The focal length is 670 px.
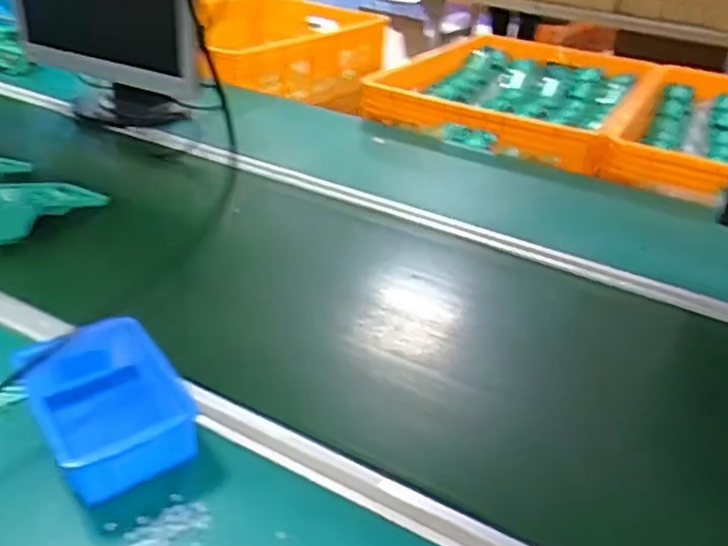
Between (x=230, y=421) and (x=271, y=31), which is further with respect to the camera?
(x=271, y=31)

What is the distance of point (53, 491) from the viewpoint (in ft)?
1.64

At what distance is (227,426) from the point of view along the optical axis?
1.845 ft

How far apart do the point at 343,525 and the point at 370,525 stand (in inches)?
0.76

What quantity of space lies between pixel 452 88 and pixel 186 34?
70.2 cm

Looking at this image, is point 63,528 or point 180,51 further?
point 180,51

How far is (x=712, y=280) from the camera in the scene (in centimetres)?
84.3

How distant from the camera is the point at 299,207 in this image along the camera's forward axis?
41.20 inches

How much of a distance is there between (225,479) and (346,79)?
142.9cm

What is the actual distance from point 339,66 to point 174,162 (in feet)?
2.63

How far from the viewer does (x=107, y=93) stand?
3.983ft

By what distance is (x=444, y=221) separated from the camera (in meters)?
0.99

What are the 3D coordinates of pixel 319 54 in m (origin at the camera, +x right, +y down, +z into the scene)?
(-0.111, -0.546, 1.689)

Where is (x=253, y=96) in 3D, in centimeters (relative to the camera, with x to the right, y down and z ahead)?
(-24.1, -38.5, 148.2)

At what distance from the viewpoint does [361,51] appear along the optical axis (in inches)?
71.56

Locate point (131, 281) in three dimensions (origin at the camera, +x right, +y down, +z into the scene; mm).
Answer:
(-242, 9, 715)

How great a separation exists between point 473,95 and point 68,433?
141.4 cm

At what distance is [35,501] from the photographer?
49.4 cm

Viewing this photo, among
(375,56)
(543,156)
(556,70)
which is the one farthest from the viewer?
(375,56)

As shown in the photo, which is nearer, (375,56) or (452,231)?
(452,231)

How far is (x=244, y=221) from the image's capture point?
41.62 inches

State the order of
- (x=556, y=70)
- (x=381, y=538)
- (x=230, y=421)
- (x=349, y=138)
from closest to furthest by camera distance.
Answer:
(x=381, y=538) < (x=230, y=421) < (x=349, y=138) < (x=556, y=70)

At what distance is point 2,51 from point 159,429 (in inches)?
48.08
